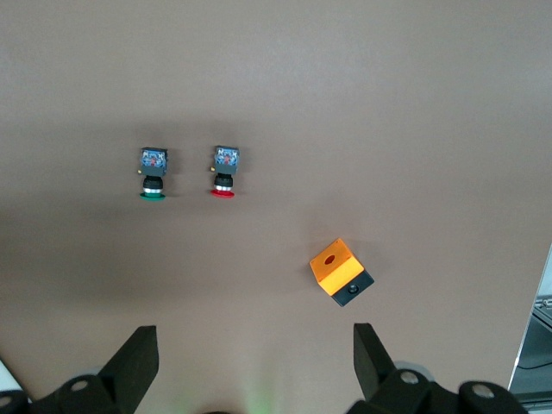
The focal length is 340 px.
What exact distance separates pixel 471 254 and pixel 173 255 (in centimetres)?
55.8

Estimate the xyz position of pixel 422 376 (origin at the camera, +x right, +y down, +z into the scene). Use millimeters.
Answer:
(46, 53, 105)

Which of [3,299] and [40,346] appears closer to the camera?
[3,299]

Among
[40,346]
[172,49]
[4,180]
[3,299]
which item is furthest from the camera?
[40,346]

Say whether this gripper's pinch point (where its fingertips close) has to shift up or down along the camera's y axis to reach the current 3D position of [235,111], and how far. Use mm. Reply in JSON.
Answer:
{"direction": "up", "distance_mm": 208}

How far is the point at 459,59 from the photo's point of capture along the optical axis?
52.0 cm

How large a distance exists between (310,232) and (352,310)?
19.4 centimetres

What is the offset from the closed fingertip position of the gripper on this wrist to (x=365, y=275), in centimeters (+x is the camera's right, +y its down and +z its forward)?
(15.2, 4.9, 37.6)

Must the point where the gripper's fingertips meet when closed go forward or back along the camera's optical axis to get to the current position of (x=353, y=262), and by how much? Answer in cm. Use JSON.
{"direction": "forward", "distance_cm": 36.6}

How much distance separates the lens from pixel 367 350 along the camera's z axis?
12.5 centimetres

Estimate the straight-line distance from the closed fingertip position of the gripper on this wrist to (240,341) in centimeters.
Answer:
53.1

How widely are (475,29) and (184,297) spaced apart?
652 millimetres

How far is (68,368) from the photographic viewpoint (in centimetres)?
62.5

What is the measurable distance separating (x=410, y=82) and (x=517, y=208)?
32.6cm

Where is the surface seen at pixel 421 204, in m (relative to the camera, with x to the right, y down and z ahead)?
(0.256, -0.006, 0.595)

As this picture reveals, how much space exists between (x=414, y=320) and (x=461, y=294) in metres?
0.11

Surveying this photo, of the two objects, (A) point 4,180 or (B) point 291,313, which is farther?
(B) point 291,313

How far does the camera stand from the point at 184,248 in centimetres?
57.3

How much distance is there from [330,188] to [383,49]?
0.748 ft

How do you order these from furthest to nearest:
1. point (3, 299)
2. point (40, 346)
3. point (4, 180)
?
point (40, 346) > point (3, 299) > point (4, 180)

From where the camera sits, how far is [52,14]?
1.450ft

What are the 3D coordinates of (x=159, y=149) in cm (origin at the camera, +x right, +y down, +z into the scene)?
(-17.8, -8.9, 50.2)

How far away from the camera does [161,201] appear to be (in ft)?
1.78

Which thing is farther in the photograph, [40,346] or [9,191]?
[40,346]

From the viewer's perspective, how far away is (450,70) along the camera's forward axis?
1.717ft

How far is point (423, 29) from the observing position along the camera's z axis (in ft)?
1.64

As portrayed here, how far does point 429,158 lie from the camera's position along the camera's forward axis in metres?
0.57
